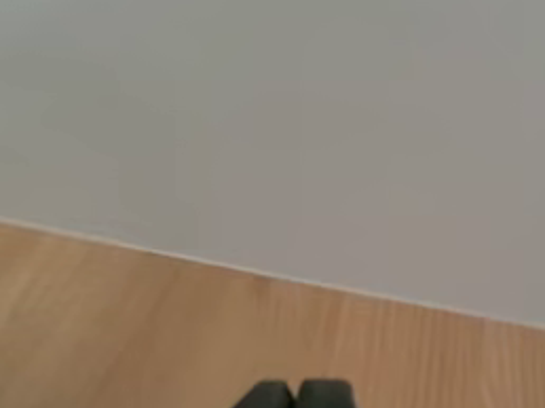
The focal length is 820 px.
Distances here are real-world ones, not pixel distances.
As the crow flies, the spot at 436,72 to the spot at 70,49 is 19.1 centimeters.
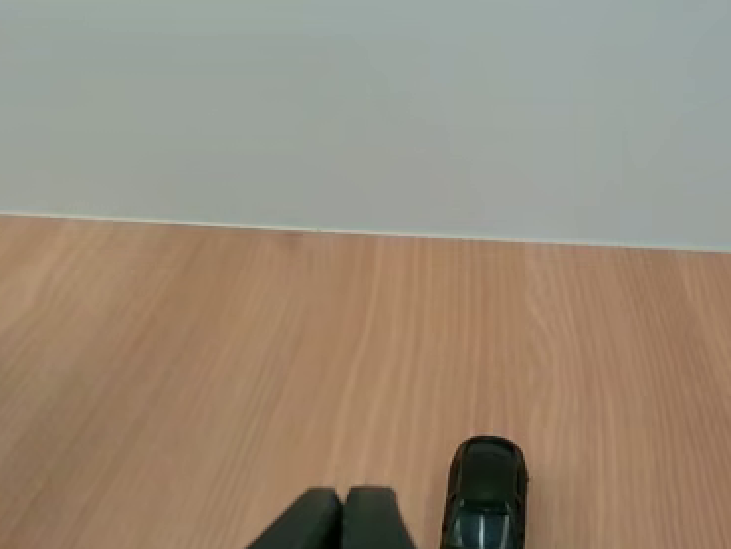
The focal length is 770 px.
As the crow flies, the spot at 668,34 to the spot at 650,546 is 23.2 centimeters.
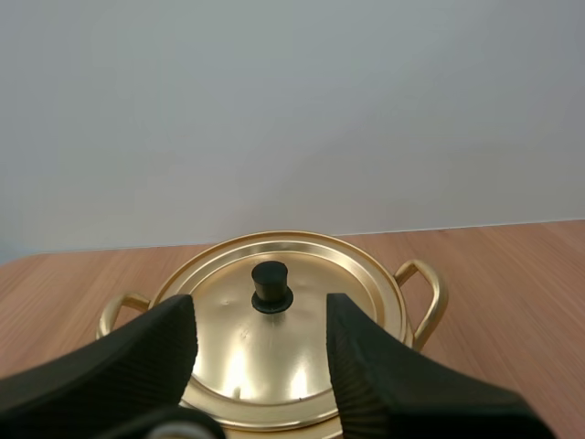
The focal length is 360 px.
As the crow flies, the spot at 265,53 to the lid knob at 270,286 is 24.0 centimeters.
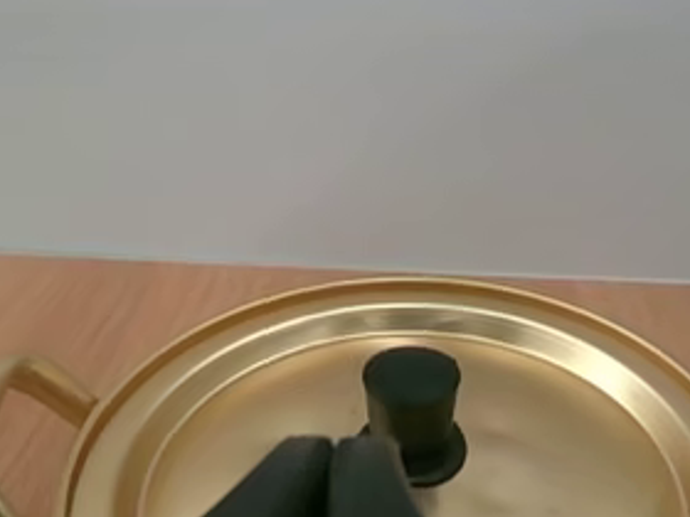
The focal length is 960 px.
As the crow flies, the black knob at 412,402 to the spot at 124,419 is 7.4 centimeters.
